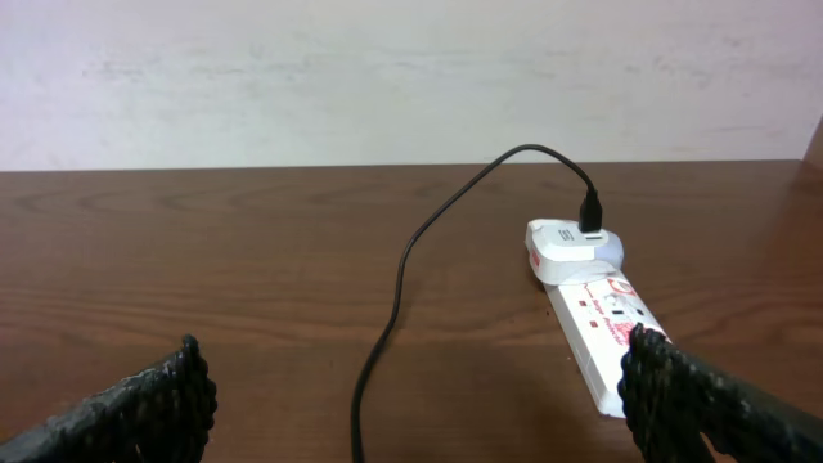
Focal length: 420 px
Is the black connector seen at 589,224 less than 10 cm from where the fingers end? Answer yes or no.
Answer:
No
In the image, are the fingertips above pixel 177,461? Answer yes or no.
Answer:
Yes
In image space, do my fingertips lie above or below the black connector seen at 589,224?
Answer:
Below
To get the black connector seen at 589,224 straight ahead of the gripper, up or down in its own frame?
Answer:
Down
